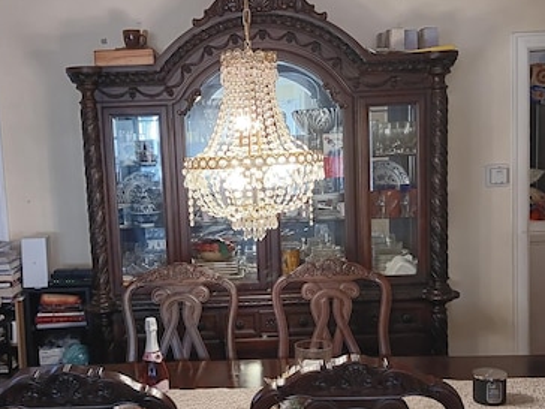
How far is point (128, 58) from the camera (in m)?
3.068
